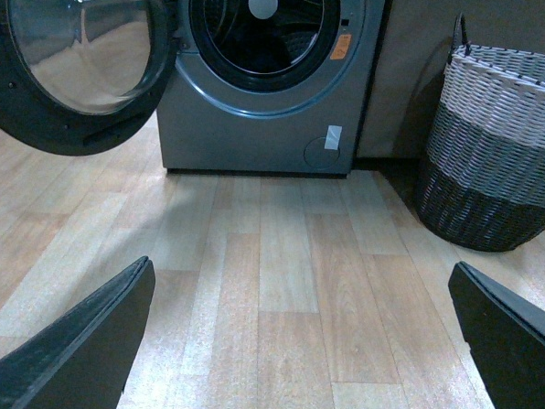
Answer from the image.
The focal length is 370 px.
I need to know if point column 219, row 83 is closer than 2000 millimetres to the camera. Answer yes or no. Yes.
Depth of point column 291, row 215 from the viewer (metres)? 1.047 metres or so.
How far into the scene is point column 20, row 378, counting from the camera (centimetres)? That's 5.9 centimetres.
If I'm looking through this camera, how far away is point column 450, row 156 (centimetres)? Depth: 90.0 centimetres.
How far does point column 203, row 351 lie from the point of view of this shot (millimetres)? 665 millimetres.
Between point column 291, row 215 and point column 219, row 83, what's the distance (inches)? The distance is about 16.3 inches.
